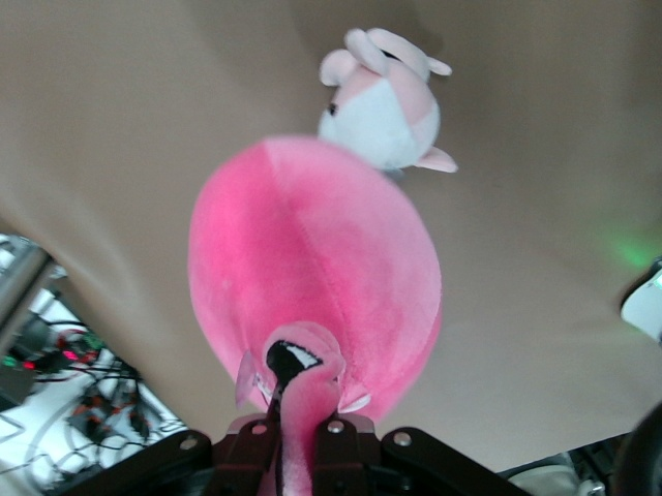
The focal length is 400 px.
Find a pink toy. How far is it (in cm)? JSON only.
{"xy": [313, 268], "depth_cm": 17.9}
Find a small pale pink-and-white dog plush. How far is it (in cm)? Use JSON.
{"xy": [383, 114], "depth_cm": 34.9}
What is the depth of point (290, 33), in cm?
43.8
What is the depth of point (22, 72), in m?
0.419
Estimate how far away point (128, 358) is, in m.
0.685
